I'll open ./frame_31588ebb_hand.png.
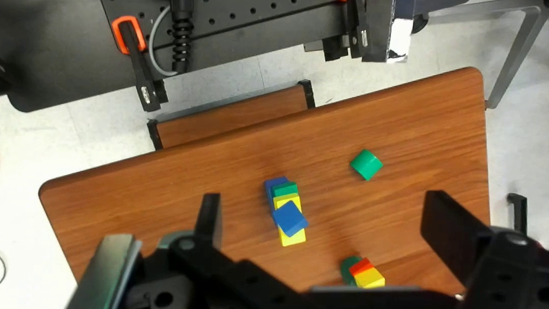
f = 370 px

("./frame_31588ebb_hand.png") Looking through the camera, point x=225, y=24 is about 45 centimeters away.
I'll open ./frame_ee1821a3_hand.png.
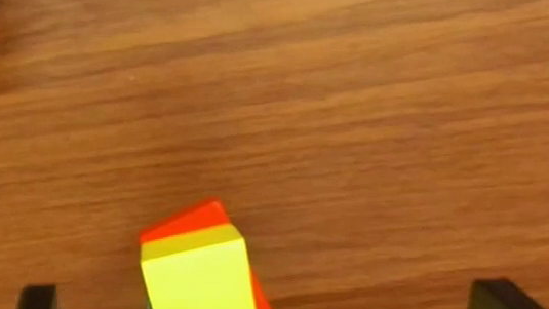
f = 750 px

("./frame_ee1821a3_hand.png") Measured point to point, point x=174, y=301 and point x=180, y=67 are 11 centimeters apart.
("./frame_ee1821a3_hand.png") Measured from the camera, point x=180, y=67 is 30 centimeters away.
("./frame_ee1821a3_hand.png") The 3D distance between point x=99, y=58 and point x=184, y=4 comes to 4 centimeters.
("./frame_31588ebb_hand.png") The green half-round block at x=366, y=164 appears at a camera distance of 51 centimeters.
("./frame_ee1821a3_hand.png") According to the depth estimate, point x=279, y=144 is 31 centimeters from the camera.
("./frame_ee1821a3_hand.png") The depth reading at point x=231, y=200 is 31 centimeters.
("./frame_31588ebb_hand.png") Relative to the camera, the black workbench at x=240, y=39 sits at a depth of 46 centimeters.
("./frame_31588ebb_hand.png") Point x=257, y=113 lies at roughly 119 centimeters from the camera.
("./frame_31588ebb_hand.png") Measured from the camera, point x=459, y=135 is 54 centimeters away.
